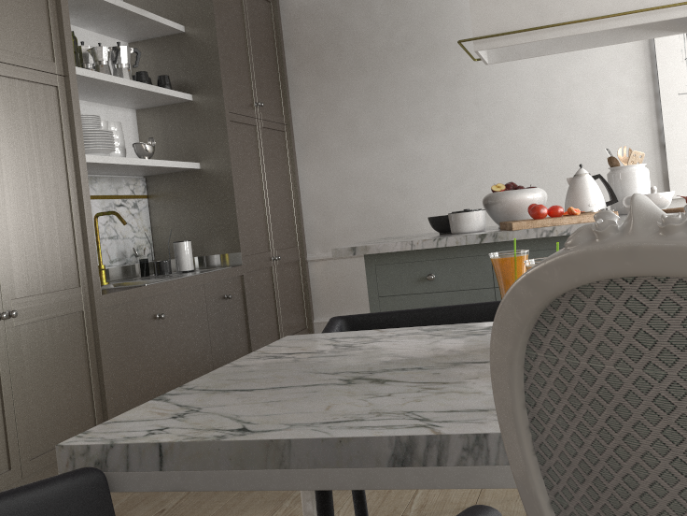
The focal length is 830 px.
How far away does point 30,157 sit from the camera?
9.46 feet

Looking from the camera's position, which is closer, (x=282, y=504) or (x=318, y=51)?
(x=282, y=504)

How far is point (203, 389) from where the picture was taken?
1.38 metres

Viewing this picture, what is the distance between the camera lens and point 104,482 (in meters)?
1.06

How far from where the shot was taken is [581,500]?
1.97 feet

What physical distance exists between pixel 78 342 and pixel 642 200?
9.41ft

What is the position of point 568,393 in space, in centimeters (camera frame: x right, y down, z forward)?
(15, 9, 56)

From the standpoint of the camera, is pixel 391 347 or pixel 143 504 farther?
pixel 143 504

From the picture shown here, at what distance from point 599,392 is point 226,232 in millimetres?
4021

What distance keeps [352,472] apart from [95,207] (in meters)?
3.39

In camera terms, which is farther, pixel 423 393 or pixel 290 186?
pixel 290 186

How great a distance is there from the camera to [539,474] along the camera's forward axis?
2.09 feet

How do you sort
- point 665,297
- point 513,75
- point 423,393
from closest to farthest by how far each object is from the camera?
point 665,297
point 423,393
point 513,75

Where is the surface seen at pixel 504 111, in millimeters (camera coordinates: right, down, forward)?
(982, -891, 5023)

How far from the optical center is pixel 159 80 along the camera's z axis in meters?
4.33

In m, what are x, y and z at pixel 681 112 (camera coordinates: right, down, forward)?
(1.93, -0.83, 4.70)

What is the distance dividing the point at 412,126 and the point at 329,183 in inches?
25.6

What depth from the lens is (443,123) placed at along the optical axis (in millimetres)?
5133

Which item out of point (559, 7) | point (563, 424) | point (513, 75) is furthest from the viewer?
point (513, 75)

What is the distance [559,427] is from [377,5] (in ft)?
16.1

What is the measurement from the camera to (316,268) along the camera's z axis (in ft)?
17.9

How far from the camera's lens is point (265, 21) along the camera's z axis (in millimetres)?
5193

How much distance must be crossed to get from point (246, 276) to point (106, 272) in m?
0.75
